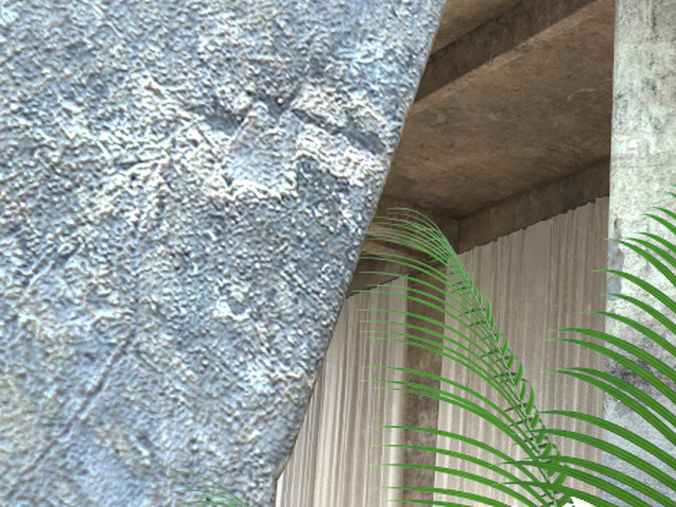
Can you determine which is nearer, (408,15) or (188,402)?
(188,402)

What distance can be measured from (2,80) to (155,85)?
0.16 meters

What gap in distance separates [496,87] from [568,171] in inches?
107

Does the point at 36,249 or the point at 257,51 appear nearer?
the point at 36,249

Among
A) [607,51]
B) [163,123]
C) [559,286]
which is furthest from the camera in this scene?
[559,286]

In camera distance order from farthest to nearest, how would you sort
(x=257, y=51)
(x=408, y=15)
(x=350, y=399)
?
1. (x=350, y=399)
2. (x=408, y=15)
3. (x=257, y=51)

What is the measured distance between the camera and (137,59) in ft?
4.57

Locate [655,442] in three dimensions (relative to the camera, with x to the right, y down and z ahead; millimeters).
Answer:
(954, 563, 3732)

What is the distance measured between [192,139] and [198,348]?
0.23 meters

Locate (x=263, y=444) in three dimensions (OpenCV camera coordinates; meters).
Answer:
(-0.08, 0.20, 1.36)

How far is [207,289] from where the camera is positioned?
1368mm

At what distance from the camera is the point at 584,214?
18140 millimetres

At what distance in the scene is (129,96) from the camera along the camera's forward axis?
1375mm

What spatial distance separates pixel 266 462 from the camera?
1352mm

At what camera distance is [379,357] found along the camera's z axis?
21.7 meters

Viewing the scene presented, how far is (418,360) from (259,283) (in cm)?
1970

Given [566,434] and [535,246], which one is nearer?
[566,434]

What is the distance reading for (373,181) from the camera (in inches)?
60.2

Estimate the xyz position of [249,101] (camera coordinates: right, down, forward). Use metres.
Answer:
(-0.10, -0.16, 1.46)

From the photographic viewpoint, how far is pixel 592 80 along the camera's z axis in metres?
16.2

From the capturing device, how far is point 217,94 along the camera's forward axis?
144 centimetres

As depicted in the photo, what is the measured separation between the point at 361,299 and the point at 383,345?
1.24 m

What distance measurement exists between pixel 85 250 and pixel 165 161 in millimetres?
140
